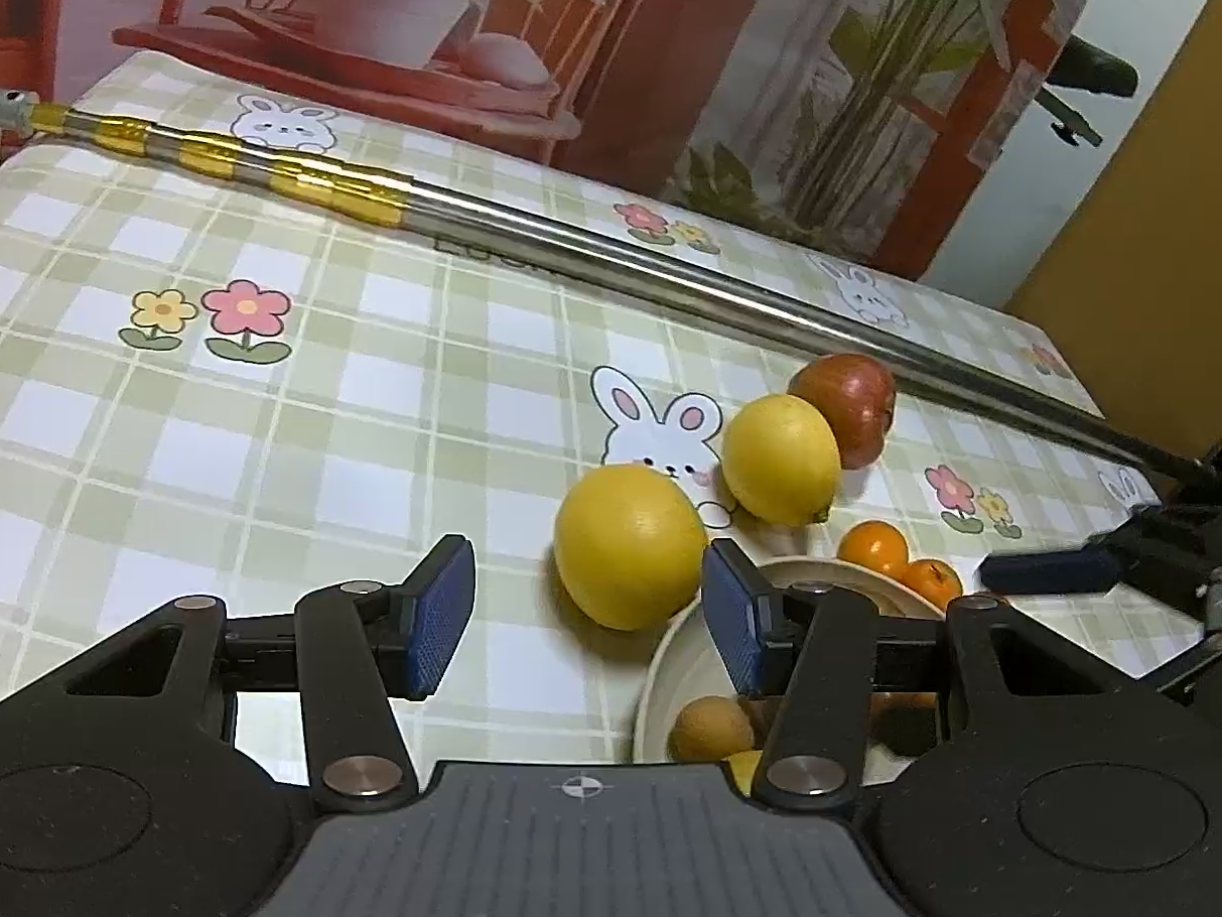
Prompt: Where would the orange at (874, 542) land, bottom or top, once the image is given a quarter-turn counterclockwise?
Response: Top.

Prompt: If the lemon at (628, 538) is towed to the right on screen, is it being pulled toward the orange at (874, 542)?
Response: Yes.

